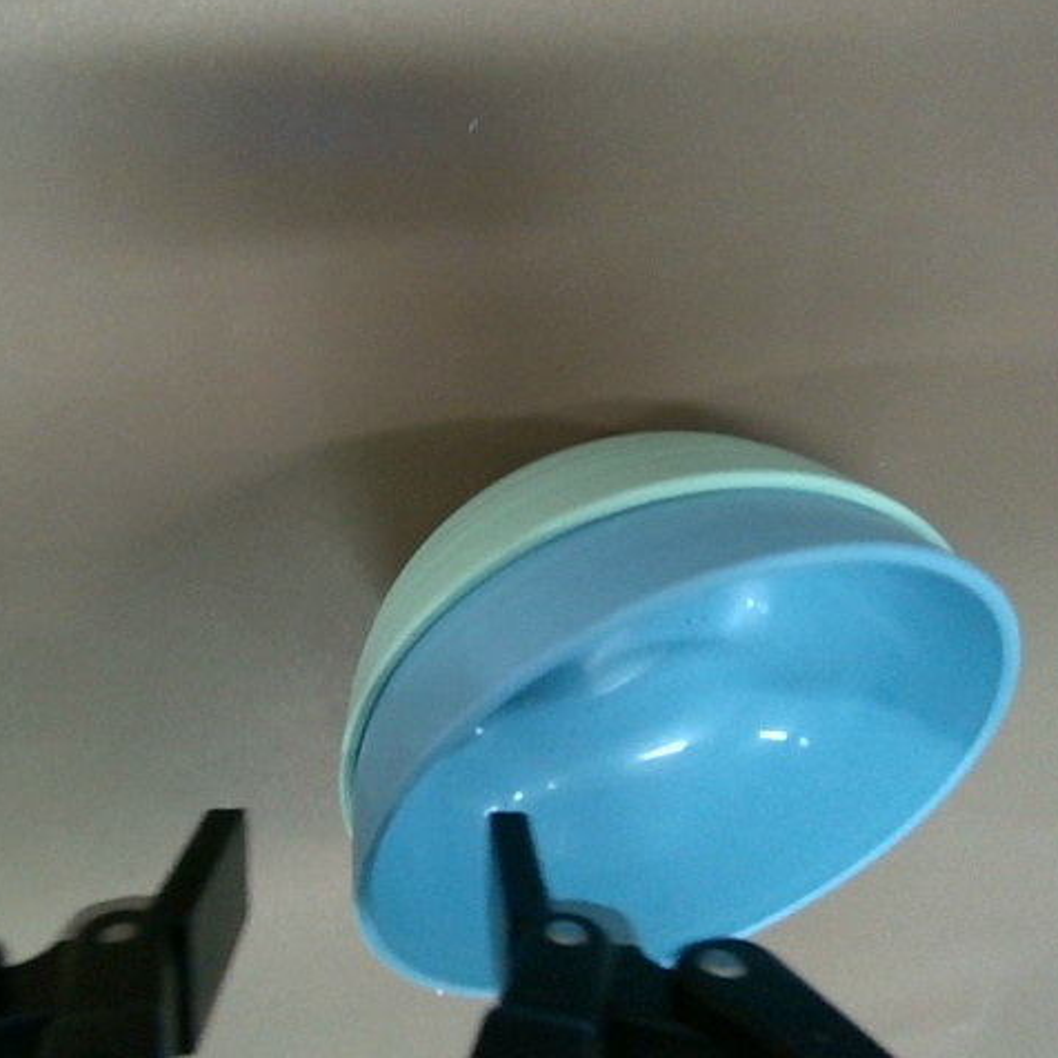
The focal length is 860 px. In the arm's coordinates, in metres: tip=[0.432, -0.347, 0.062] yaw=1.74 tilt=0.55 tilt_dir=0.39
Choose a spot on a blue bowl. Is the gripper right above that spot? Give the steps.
Blue bowl: pixel (703, 750)
Going straight down, the gripper lands at: (366, 859)
Gap right in the image: about 0.088 m
Gap up in the image: about -0.027 m, after correcting for the viewing angle (in raw pixels, the point is above the landing spot)
Image right, in the arm's axes = (cos(yaw), sin(yaw)) = (cos(1.74), sin(1.74)) = (-0.168, 0.986)
Image up, in the arm's axes = (-sin(yaw), cos(yaw)) = (-0.986, -0.168)
Move = gap right * image right + gap up * image up = 0.088 * (-0.168, 0.986) + (-0.027) * (-0.986, -0.168) = (0.012, 0.091) m
Target = tip + move = (0.432, -0.347) + (0.012, 0.091) = (0.444, -0.256) m
Distance to move = sqrt(0.012^2 + 0.091^2) = 0.092 m
Lined up (within 0.02 m)? 0.092 >= 0.02, so no
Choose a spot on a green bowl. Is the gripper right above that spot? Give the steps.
Green bowl: pixel (592, 503)
Going straight down, the gripper lands at: (366, 859)
Gap right in the image: about 0.046 m
Gap up in the image: about 0.060 m
Image right, in the arm's axes = (cos(yaw), sin(yaw)) = (cos(1.74), sin(1.74)) = (-0.168, 0.986)
Image up, in the arm's axes = (-sin(yaw), cos(yaw)) = (-0.986, -0.168)
Move = gap right * image right + gap up * image up = 0.046 * (-0.168, 0.986) + 0.060 * (-0.986, -0.168) = (-0.067, 0.035) m
Target = tip + move = (0.432, -0.347) + (-0.067, 0.035) = (0.365, -0.312) m
Distance to move = sqrt((-0.067)^2 + 0.035^2) = 0.076 m
Lined up (within 0.02 m)? 0.076 >= 0.02, so no
